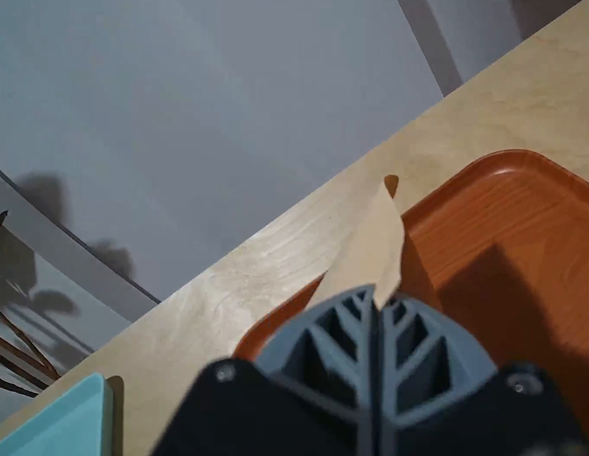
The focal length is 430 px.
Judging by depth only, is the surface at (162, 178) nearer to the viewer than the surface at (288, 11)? no
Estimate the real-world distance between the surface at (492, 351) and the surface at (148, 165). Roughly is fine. approx. 1.4 m
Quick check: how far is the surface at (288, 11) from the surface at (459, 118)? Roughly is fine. approx. 0.9 m
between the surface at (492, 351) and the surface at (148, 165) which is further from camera the surface at (148, 165)
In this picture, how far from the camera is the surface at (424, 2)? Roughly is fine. approx. 1.3 m
